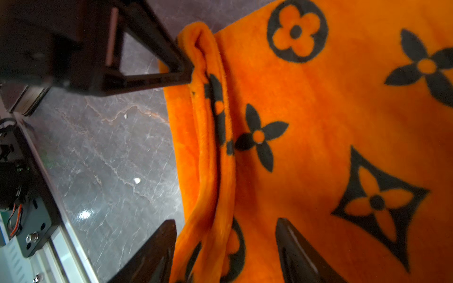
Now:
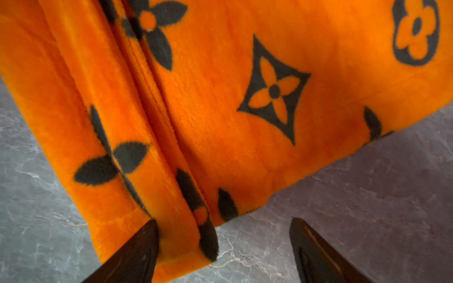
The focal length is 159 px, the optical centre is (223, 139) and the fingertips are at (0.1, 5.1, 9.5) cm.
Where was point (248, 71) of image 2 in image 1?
[344, 179]
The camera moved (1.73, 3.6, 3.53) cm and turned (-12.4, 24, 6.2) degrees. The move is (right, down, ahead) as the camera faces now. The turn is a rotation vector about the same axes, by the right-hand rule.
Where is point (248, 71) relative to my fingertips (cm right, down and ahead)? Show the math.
Same point in image 1: (344, 179)
Lens distortion: small, but non-square pixels can throw off triangulation
Depth by eye ≈ 11.3 cm
Right of the camera ≈ 1.8 cm
Down from the camera ≈ -4.5 cm
Offset = (right, down, depth) - fingertips = (1.8, -4.5, 11.3) - (0.1, 5.1, 9.5) = (1.7, -9.6, 1.8) cm
Between the fingers? no
